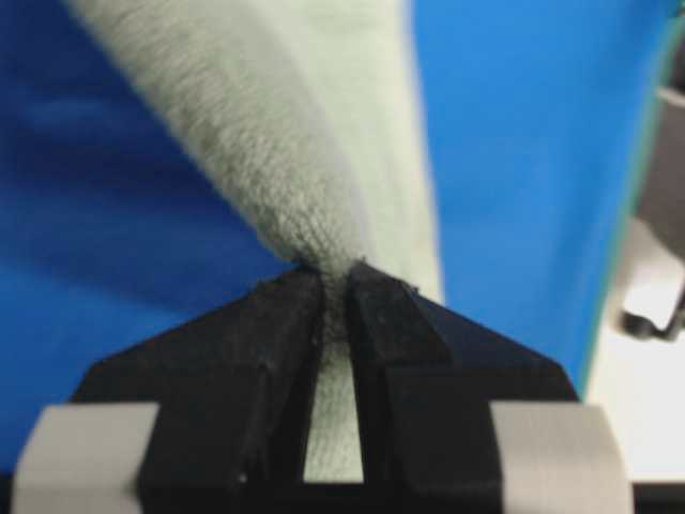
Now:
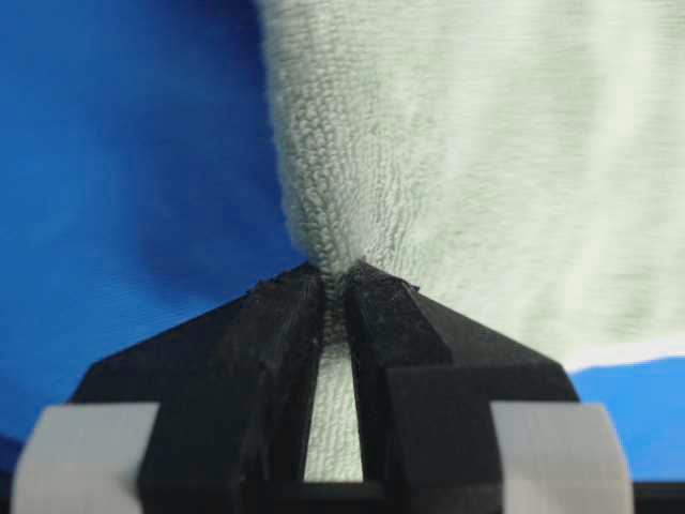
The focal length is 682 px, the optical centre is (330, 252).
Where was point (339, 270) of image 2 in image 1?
moved
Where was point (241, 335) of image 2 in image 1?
on the gripper
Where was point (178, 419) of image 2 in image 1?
on the gripper
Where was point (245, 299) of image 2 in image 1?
on the gripper
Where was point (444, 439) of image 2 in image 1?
on the gripper
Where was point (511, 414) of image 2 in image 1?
on the gripper
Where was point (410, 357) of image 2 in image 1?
on the gripper
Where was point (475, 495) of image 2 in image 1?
on the gripper
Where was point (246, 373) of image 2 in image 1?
on the gripper
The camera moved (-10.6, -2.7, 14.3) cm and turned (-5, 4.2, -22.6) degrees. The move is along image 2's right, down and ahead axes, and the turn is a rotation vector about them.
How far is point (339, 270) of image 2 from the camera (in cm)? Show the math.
Same point in image 1: it moved, so can't triangulate
Depth by eye ≈ 14.7 cm
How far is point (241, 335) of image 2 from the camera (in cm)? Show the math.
Same point in image 1: it moves with the camera, so can't triangulate
Depth by eye ≈ 10.4 cm
